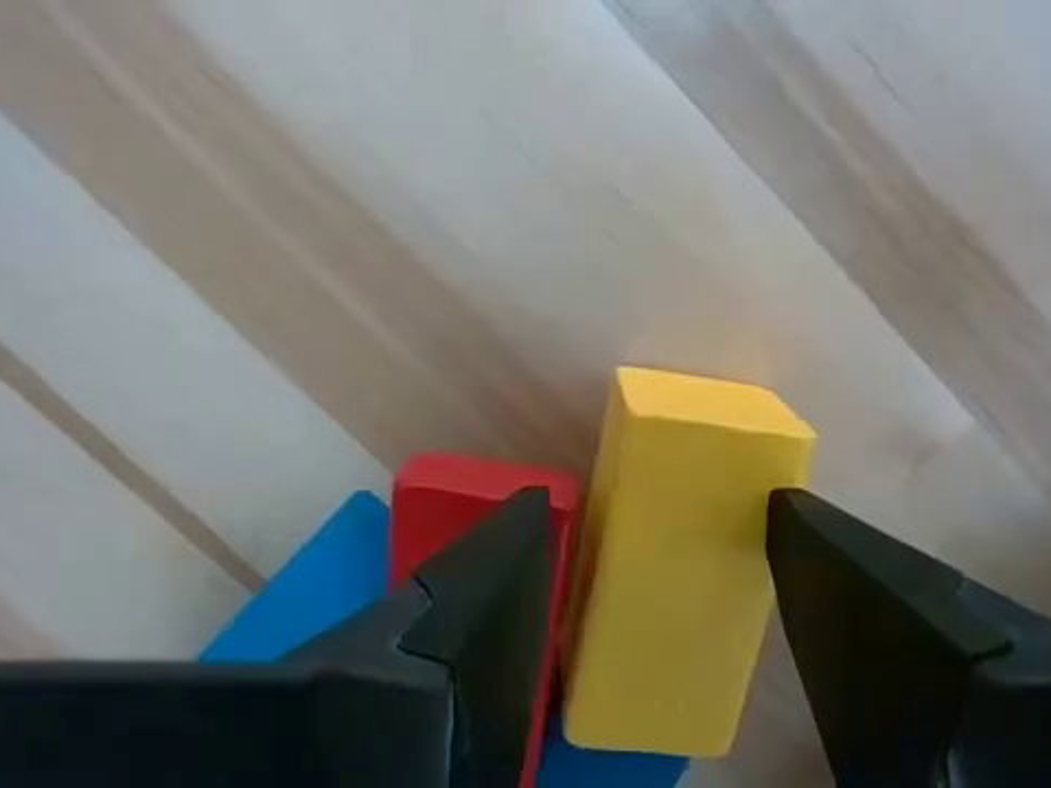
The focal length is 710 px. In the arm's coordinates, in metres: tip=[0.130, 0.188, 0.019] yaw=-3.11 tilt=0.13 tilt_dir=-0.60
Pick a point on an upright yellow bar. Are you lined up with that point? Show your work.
Upright yellow bar: at (677, 546)
Where the gripper would land: (664, 519)
Offset right in the image ≈ 0.002 m
Offset up in the image ≈ -0.002 m
Image right, in the arm's axes = (cos(yaw), sin(yaw)) = (cos(-3.11), sin(-3.11)) = (-1.000, -0.032)
Image up, in the arm's axes = (-sin(yaw), cos(yaw)) = (0.032, -1.000)
Move = offset right × image right + offset up × image up = 0.002 × (-1.000, -0.032) + (-0.002) × (0.032, -1.000) = (-0.002, 0.002) m
Goal = tip + move = (0.130, 0.188) + (-0.002, 0.002) = (0.128, 0.190) m
Distance to move = √((-0.002)² + 0.002²) = 0.003 m
Lined up (within 0.02 m)? 0.003 < 0.02, so yes
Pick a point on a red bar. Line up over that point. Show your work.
Red bar: at (458, 504)
Where the gripper would land: (664, 519)
Offset right in the image ≈ -0.032 m
Offset up in the image ≈ 0.002 m
Image right, in the arm's axes = (cos(yaw), sin(yaw)) = (cos(-3.11), sin(-3.11)) = (-1.000, -0.032)
Image up, in the arm's axes = (-sin(yaw), cos(yaw)) = (0.032, -1.000)
Move = offset right × image right + offset up × image up = -0.032 × (-1.000, -0.032) + 0.002 × (0.032, -1.000) = (0.032, -0.001) m
Goal = tip + move = (0.130, 0.188) + (0.032, -0.001) = (0.162, 0.187) m
Distance to move = √(0.032² + (-0.001)²) = 0.032 m
Already lined up (within 0.02 m)? 0.032 ≥ 0.02, so no
